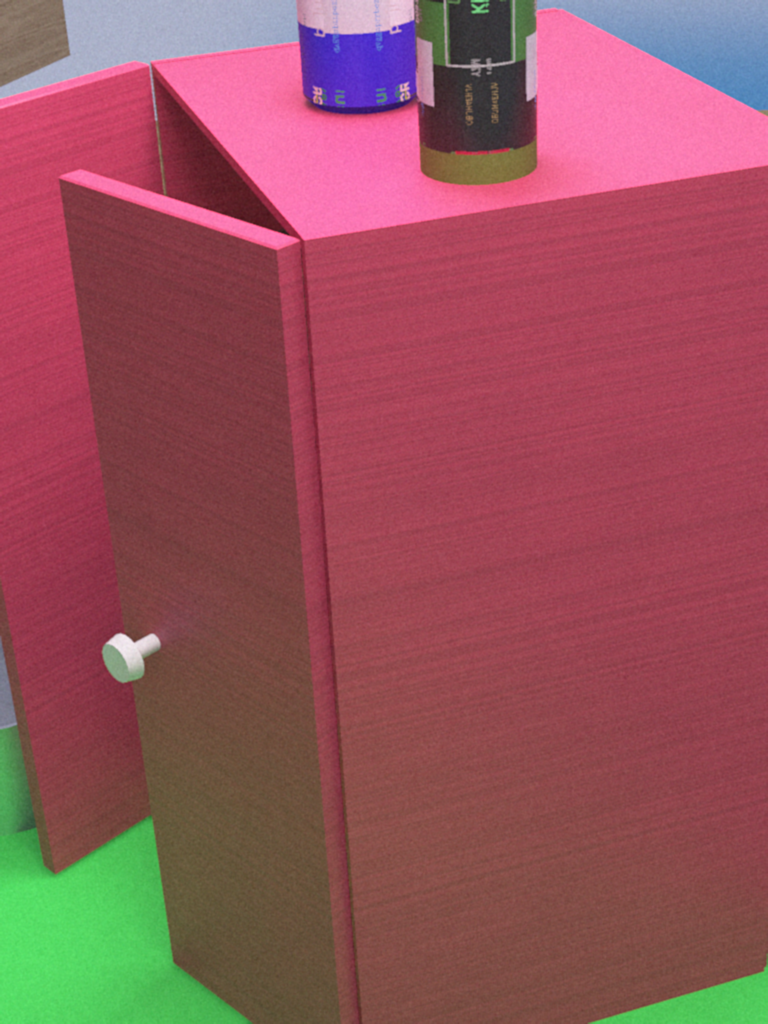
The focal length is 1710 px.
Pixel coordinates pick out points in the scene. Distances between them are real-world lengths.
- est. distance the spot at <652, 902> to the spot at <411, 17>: 21.0 inches
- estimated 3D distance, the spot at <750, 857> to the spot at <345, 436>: 16.2 inches
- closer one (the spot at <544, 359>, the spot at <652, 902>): the spot at <544, 359>
